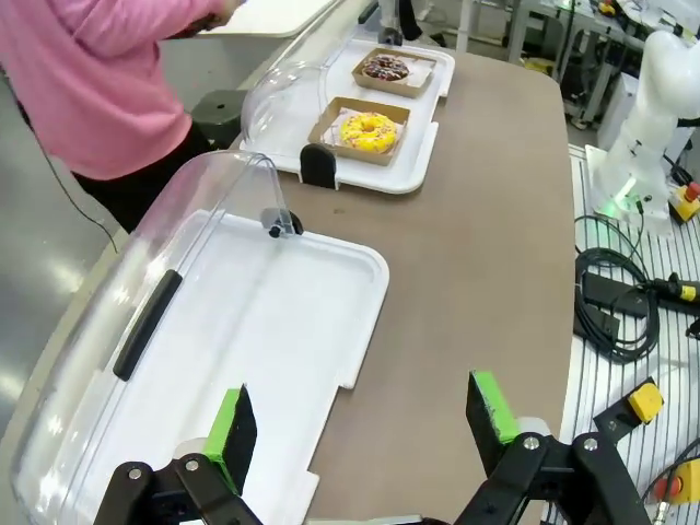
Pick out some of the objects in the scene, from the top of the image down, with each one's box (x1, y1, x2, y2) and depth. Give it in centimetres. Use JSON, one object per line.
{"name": "clear plastic dome lid", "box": [241, 2, 383, 165], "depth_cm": 68.4}
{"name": "white plastic tray", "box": [241, 39, 455, 194], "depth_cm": 59.4}
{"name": "brown cardboard box", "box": [352, 48, 436, 98], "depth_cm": 70.1}
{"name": "chocolate donut", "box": [362, 55, 409, 81], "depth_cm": 72.4}
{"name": "black stool", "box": [191, 90, 247, 150], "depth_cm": 153.4}
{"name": "brown cardboard box", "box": [308, 97, 410, 166], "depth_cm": 65.8}
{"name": "yellow frosted donut", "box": [340, 113, 397, 153], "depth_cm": 61.4}
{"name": "clear plastic dome lid", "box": [12, 152, 293, 525], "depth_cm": 33.8}
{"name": "white plastic tray", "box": [58, 215, 388, 525], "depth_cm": 47.4}

